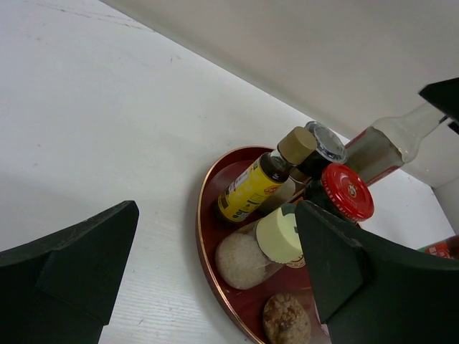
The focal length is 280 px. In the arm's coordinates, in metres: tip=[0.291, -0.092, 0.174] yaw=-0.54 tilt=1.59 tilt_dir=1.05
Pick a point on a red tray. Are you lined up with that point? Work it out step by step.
Red tray: pixel (242, 304)
Spot straight below the gripper: (129, 293)
Error right in the picture ~ 0.121 m
Error up in the picture ~ 0.007 m (as if seen from straight overhead; perspective puts the point's pixel below the landing spot)
Picture right, in the arm's axes = (cos(yaw), sin(yaw)) = (cos(-0.54), sin(-0.54)) = (0.858, -0.514)
Picture up, in the arm's axes = (-sin(yaw), cos(yaw)) = (0.514, 0.858)
Move = error right * picture right + error up * picture up = 0.121 * (0.858, -0.514) + 0.007 * (0.514, 0.858) = (0.107, -0.056) m
New position = tip + move = (0.291, -0.092) + (0.107, -0.056) = (0.398, -0.148) m
Length of the move = sqrt(0.107**2 + (-0.056)**2) = 0.121 m
Lined up (within 0.02 m)? 0.121 >= 0.02, so no
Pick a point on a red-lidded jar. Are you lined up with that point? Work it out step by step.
Red-lidded jar: pixel (340, 193)
Spot straight below the gripper: (129, 293)
Error right in the picture ~ 0.144 m
Error up in the picture ~ 0.077 m
Picture right, in the arm's axes = (cos(yaw), sin(yaw)) = (cos(-0.54), sin(-0.54)) = (0.858, -0.514)
Picture up, in the arm's axes = (-sin(yaw), cos(yaw)) = (0.514, 0.858)
Move = error right * picture right + error up * picture up = 0.144 * (0.858, -0.514) + 0.077 * (0.514, 0.858) = (0.163, -0.008) m
New position = tip + move = (0.291, -0.092) + (0.163, -0.008) = (0.454, -0.100) m
Length of the move = sqrt(0.163**2 + (-0.008)**2) = 0.163 m
Lined up (within 0.02 m)? 0.163 >= 0.02, so no
